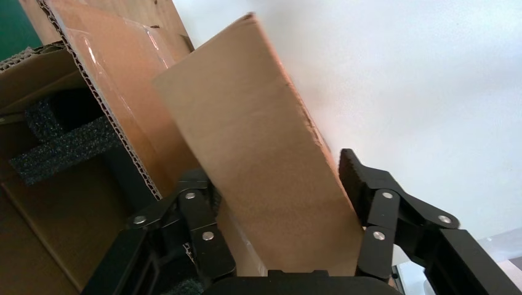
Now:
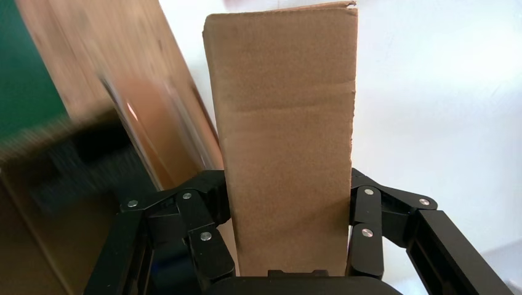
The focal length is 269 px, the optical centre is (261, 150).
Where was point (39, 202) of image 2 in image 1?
[20, 173]
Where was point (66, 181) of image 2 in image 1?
[46, 150]
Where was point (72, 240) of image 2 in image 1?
[64, 214]
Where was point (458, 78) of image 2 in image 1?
[513, 13]
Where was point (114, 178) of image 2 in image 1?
[99, 145]
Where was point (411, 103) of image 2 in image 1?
[447, 48]
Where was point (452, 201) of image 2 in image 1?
[487, 166]
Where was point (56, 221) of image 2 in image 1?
[43, 194]
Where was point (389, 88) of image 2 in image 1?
[420, 30]
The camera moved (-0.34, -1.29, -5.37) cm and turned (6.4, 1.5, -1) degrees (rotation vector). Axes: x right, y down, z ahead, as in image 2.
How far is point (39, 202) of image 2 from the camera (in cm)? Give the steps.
Same point in image 1: (20, 173)
Lens distortion: small
Without the rotation = (20, 173) rotated by (-6.4, -1.5, 1) degrees = (2, 200)
Disparity in x = 2 − 39 = -37 px
Pixels from centre = 2 − 261 = -259 px
Depth = (focal length × move right − pixels from centre × move ahead) ÷ disparity = (269 × (-0.34) − (-259) × (-5.37)) ÷ (-37) = (-91.46 − 1390.83) ÷ (-37) = -1482.29 ÷ (-37) = 40.1 cm
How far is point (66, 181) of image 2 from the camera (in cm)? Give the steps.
Same point in image 1: (46, 150)
Lens distortion: small
Without the rotation = (46, 150) rotated by (-6.4, -1.5, 1) degrees = (33, 177)
Disparity in x = 33 − 66 = -33 px
Pixels from centre = 33 − 261 = -228 px
Depth = (focal length × move right − pixels from centre × move ahead) ÷ disparity = (269 × (-0.34) − (-228) × (-5.37)) ÷ (-33) = (-91.46 − 1224.36) ÷ (-33) = -1315.82 ÷ (-33) = 39.9 cm
